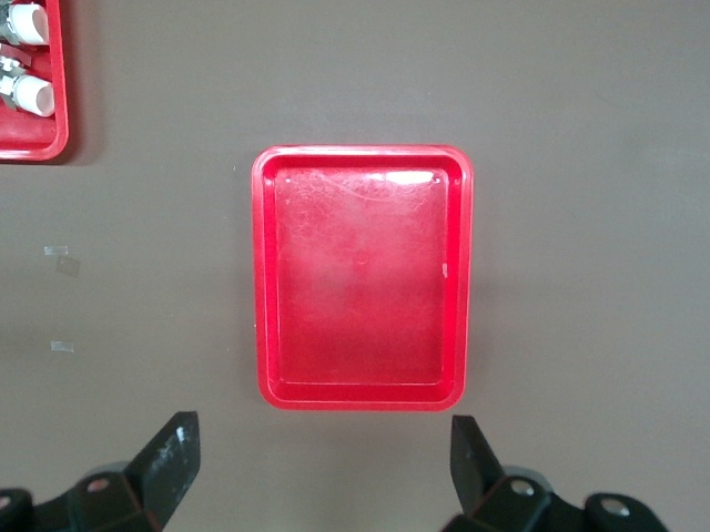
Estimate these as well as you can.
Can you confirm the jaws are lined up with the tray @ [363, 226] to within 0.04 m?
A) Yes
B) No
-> B)
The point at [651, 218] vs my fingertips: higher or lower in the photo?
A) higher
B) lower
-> A)
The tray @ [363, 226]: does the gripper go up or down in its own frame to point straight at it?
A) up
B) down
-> A)
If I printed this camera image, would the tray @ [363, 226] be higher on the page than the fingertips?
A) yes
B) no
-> A)
